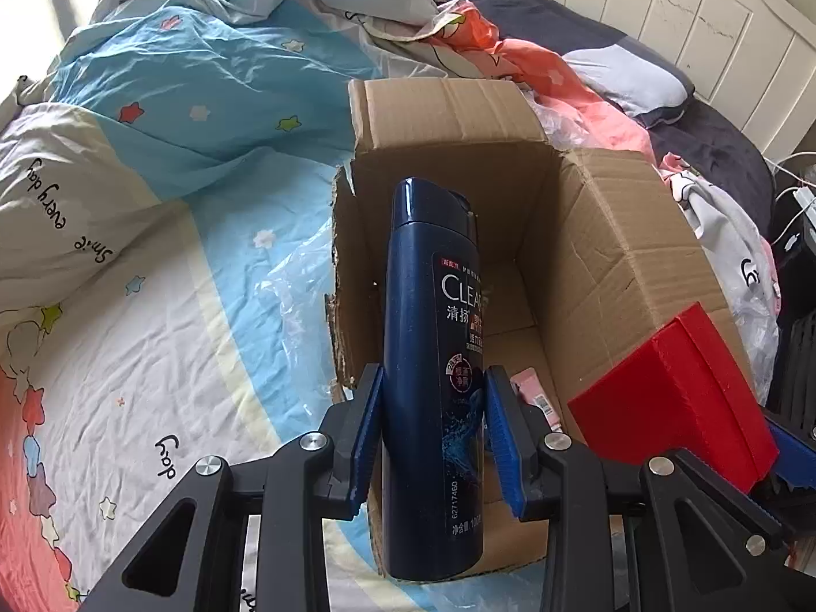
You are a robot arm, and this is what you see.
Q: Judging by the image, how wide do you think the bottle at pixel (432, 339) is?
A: Best guess: 3.1 centimeters.
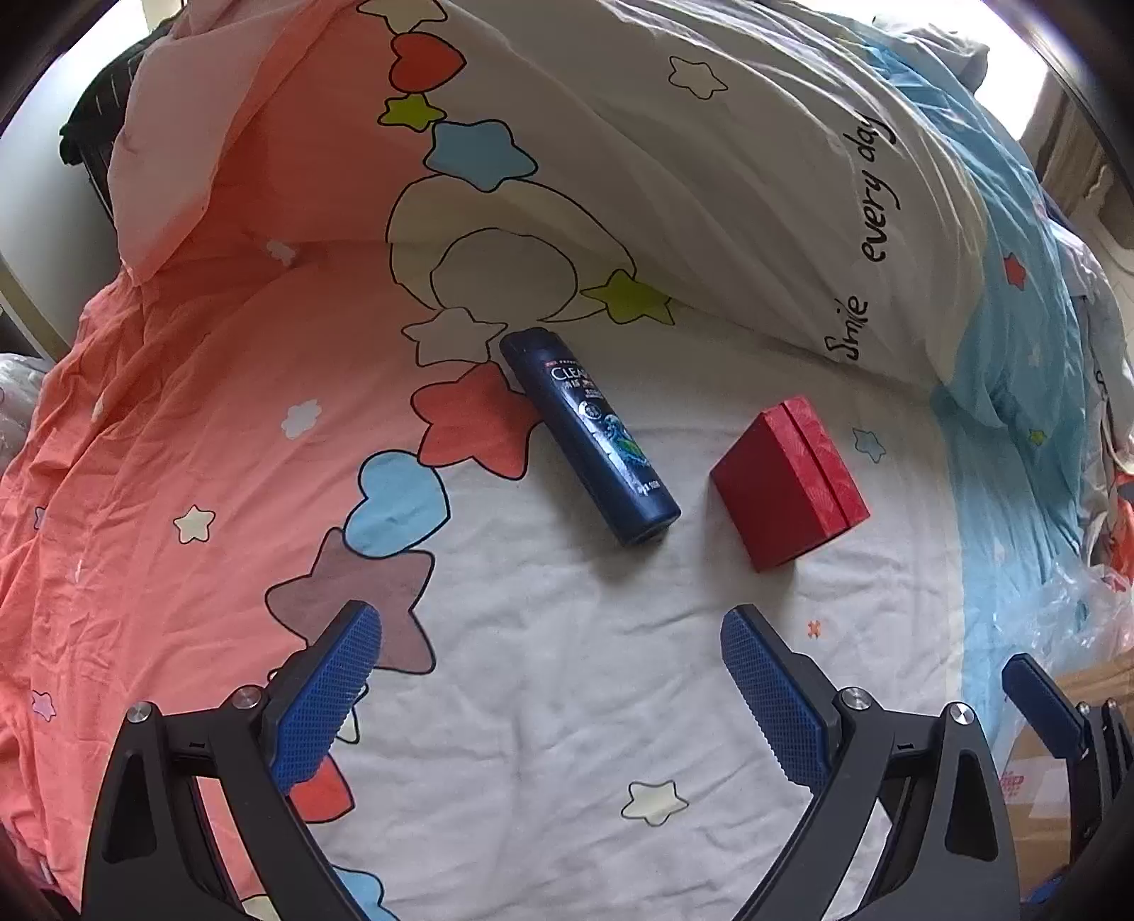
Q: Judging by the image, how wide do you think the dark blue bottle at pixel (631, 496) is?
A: Best guess: 3.4 centimeters.
